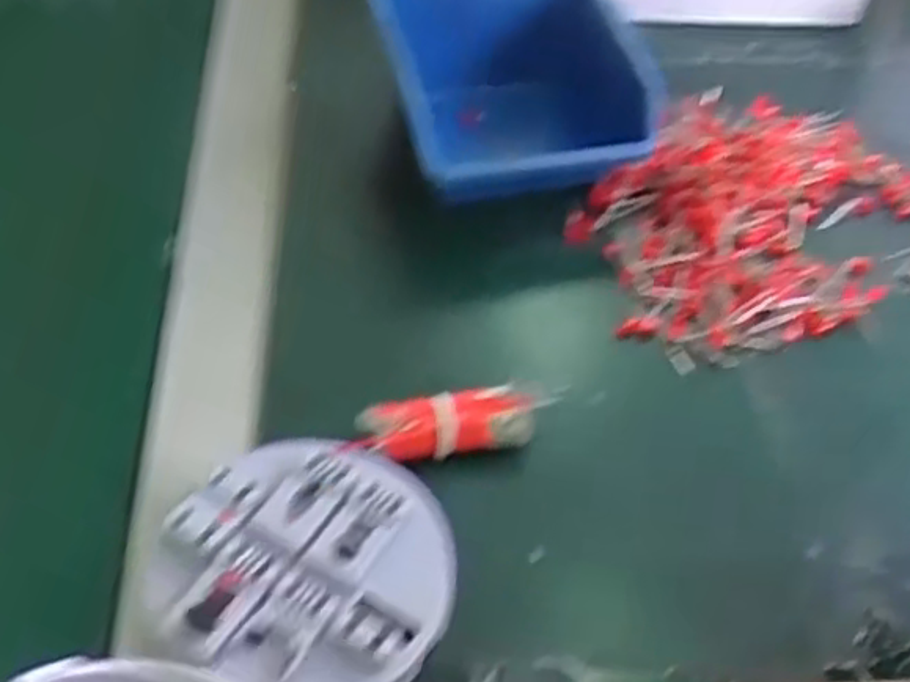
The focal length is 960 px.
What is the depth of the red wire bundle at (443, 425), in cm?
37.5
